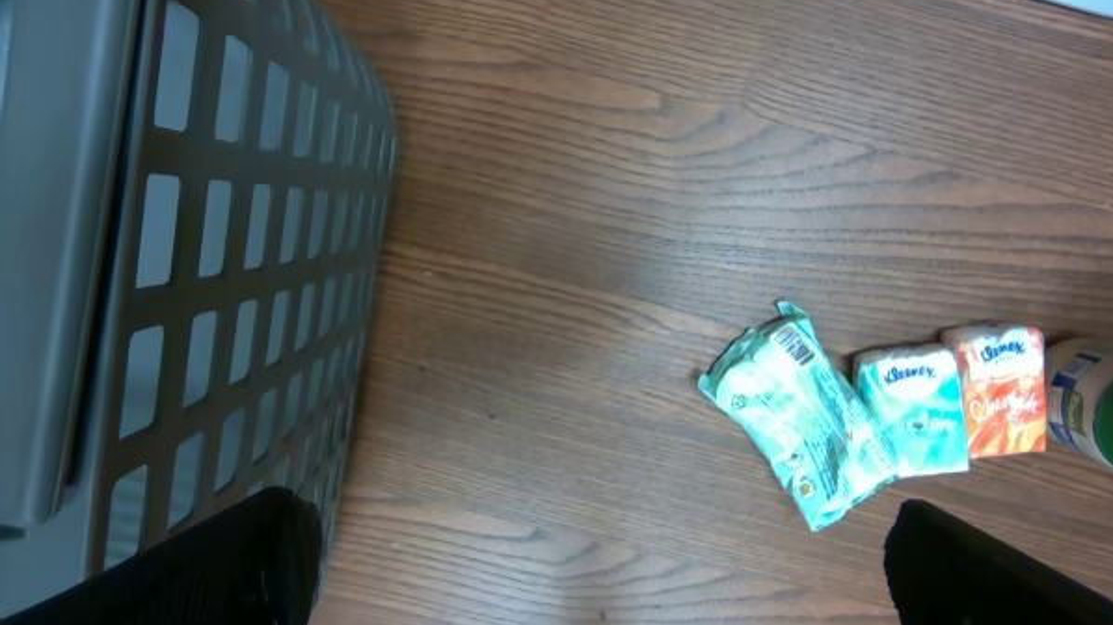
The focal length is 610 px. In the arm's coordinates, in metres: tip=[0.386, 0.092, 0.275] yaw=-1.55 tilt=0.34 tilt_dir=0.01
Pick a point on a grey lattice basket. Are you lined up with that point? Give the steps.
Grey lattice basket: pixel (254, 159)
Spot straight below the gripper: (594, 313)
Error right in the image ≈ -0.098 m
Error up in the image ≈ 0.067 m
Image right, in the arm's axes = (cos(yaw), sin(yaw)) = (cos(-1.55), sin(-1.55)) = (0.021, -1.000)
Image up, in the arm's axes = (-sin(yaw), cos(yaw)) = (1.000, 0.021)
Move = error right × image right + error up × image up = -0.098 × (0.021, -1.000) + 0.067 × (1.000, 0.021) = (0.065, 0.099) m
New position = tip + move = (0.386, 0.092) + (0.065, 0.099) = (0.451, 0.191) m
Distance to move = √(0.065² + 0.099²) = 0.118 m
Lined up (within 0.02 m)? 0.118 ≥ 0.02, so no
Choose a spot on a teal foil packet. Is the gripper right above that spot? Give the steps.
Teal foil packet: pixel (775, 384)
Spot straight below the gripper: (594, 313)
Error right in the image ≈ 0.107 m
Error up in the image ≈ -0.037 m
Image right, in the arm's axes = (cos(yaw), sin(yaw)) = (cos(-1.55), sin(-1.55)) = (0.021, -1.000)
Image up, in the arm's axes = (-sin(yaw), cos(yaw)) = (1.000, 0.021)
Move = error right × image right + error up × image up = 0.107 × (0.021, -1.000) + (-0.037) × (1.000, 0.021) = (-0.035, -0.108) m
New position = tip + move = (0.386, 0.092) + (-0.035, -0.108) = (0.351, -0.016) m
Distance to move = √((-0.035)² + (-0.108)²) = 0.114 m
Lined up (within 0.02 m)? 0.114 ≥ 0.02, so no
